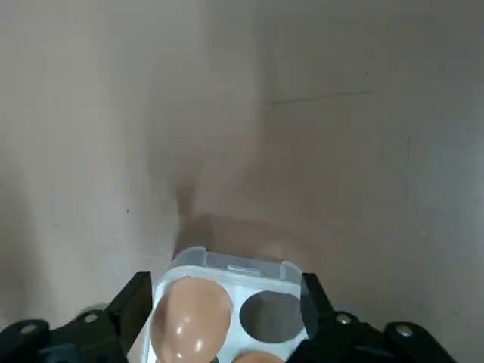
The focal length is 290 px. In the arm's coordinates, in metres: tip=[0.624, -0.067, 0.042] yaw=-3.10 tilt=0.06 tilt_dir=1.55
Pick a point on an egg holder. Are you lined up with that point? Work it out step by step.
Egg holder: at (234, 264)
Where the gripper would land: (229, 266)
Gap right in the image ≈ 0.002 m
Gap up in the image ≈ -0.005 m
Image right, in the arm's axes = (cos(yaw), sin(yaw)) = (cos(-3.10), sin(-3.10)) = (-0.999, -0.042)
Image up, in the arm's axes = (-sin(yaw), cos(yaw)) = (0.042, -0.999)
Move = gap right × image right + gap up × image up = 0.002 × (-0.999, -0.042) + (-0.005) × (0.042, -0.999) = (-0.002, 0.005) m
New position = tip + move = (0.624, -0.067) + (-0.002, 0.005) = (0.622, -0.062) m
Length of the move = √((-0.002)² + 0.005²) = 0.005 m
Lined up (within 0.02 m)? 0.005 < 0.02, so yes
